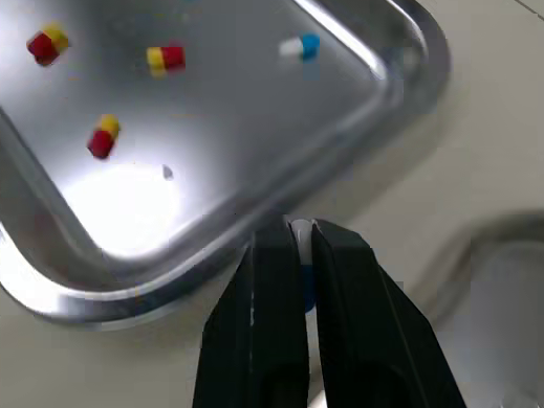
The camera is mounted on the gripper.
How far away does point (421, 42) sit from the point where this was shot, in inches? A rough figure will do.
Around 8 in.

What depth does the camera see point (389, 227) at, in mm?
Around 174 mm.

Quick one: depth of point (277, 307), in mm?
Around 66 mm.

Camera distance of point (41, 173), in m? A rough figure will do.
Around 0.18 m.

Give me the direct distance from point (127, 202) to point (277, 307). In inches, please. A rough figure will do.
Around 5 in.

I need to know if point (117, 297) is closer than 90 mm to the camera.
No.

